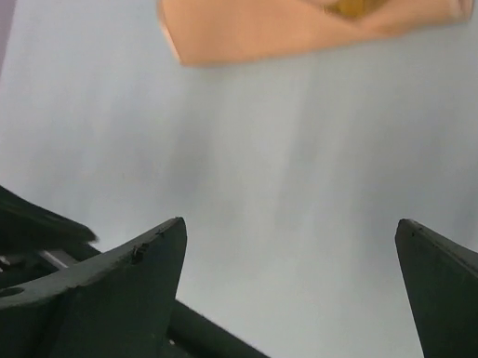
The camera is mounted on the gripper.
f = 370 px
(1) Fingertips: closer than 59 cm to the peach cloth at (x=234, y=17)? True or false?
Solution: True.
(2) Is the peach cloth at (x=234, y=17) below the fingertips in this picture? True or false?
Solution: False.
